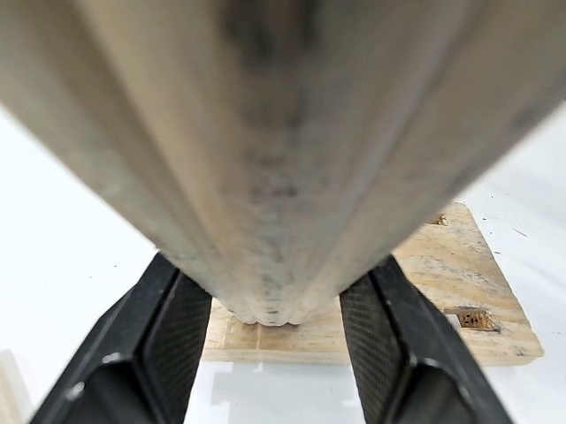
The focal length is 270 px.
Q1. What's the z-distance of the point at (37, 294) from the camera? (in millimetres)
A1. Its depth is about 147mm.

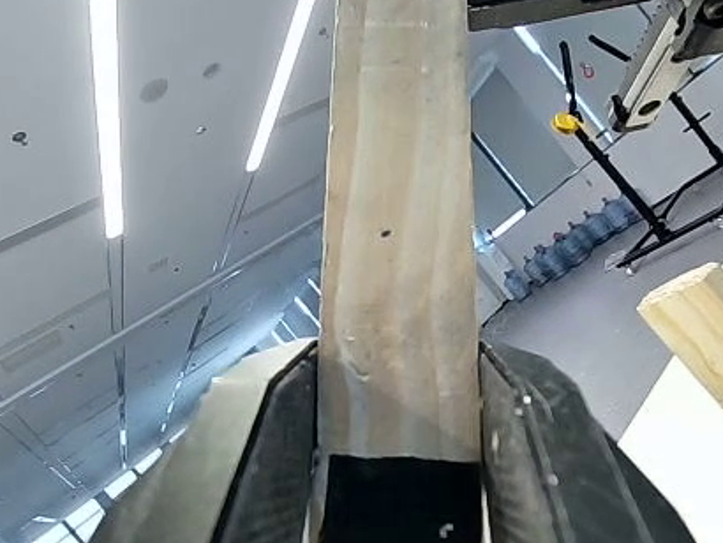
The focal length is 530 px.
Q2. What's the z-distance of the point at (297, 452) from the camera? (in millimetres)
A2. Its depth is about 75mm.

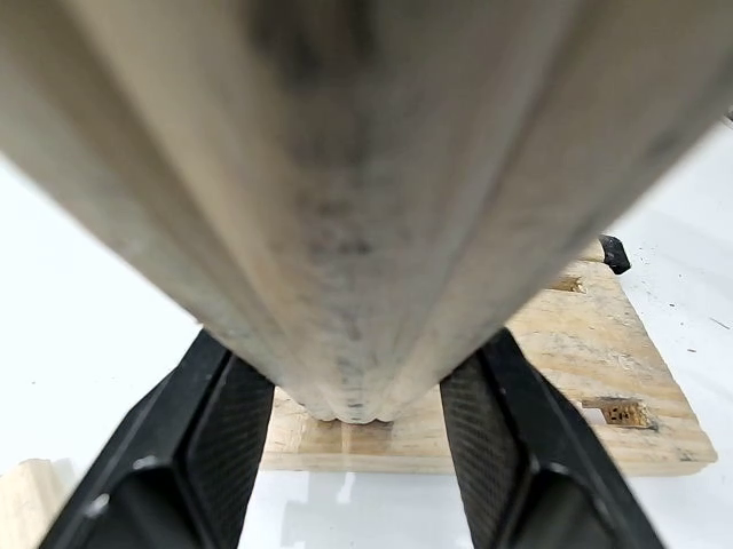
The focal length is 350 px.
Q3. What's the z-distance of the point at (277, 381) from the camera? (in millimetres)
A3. Its depth is about 80mm.

